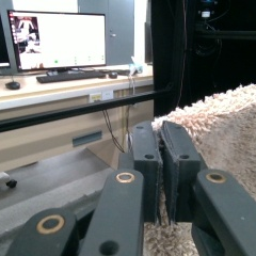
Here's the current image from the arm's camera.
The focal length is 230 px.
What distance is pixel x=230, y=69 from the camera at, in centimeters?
~124.1 centimeters
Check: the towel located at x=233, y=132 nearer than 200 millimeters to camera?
yes
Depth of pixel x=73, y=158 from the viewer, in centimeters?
~199.3 centimeters
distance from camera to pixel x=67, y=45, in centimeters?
~154.2 centimeters
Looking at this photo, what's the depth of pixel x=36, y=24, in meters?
~1.402 meters
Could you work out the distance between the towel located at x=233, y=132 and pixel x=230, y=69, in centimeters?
~123.2 centimeters
